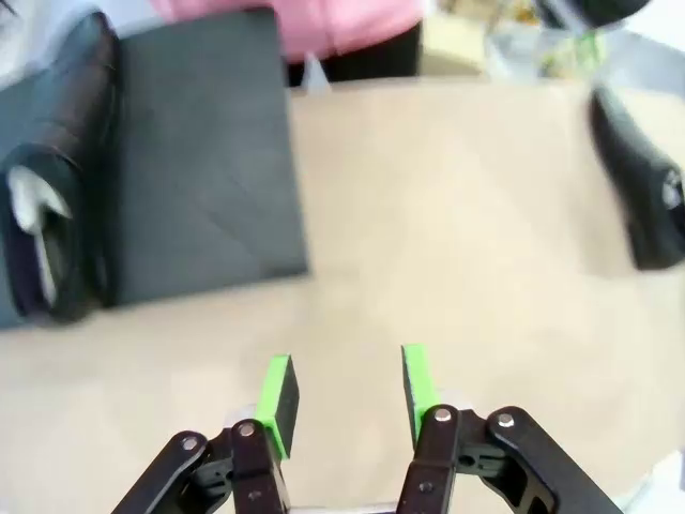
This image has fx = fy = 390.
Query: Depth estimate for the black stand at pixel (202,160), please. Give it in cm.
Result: 28.8 cm
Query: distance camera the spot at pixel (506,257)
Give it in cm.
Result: 39.4 cm
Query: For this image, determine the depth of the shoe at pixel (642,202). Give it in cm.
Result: 36.2 cm
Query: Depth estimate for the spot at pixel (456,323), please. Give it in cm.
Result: 37.9 cm
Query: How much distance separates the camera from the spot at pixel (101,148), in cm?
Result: 24.3 cm
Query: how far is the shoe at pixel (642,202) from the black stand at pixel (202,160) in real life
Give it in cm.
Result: 47.2 cm
